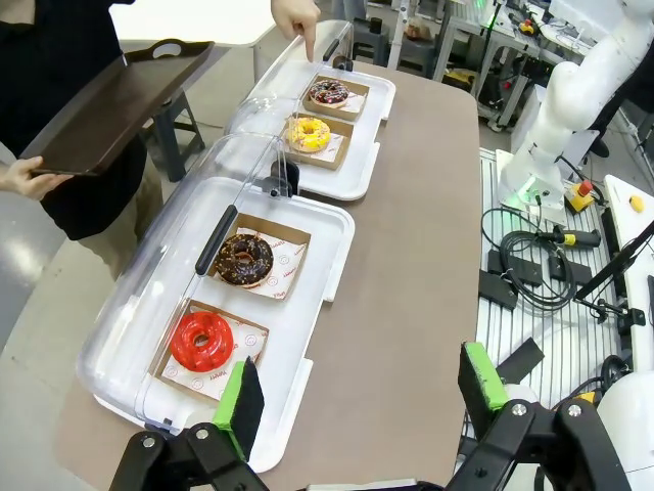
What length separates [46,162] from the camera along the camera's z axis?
1.501 ft

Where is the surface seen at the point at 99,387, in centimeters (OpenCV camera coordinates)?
(-33.4, 20.2, 45.0)

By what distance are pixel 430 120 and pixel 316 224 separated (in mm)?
461

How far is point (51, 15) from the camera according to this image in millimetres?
407

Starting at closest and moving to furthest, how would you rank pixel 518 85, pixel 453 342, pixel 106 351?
pixel 106 351 < pixel 453 342 < pixel 518 85

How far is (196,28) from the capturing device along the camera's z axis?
1.129m

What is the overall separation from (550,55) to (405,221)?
2138 millimetres

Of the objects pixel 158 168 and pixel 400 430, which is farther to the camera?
pixel 158 168

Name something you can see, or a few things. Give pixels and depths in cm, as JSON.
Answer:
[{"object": "yellow donut", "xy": [309, 134], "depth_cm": 75.0}, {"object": "red donut", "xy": [201, 341], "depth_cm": 52.1}]

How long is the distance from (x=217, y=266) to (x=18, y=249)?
178.7cm

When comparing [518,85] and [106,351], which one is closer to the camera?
[106,351]

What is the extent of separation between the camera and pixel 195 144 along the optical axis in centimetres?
199.2

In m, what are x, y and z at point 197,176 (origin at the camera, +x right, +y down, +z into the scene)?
(-0.212, -0.123, 0.582)

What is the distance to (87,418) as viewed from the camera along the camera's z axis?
0.436 m

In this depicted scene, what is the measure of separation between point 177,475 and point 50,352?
5.620 feet

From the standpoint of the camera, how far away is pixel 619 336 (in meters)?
0.745

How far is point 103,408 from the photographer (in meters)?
0.449

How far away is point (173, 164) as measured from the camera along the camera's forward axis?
178.5 centimetres
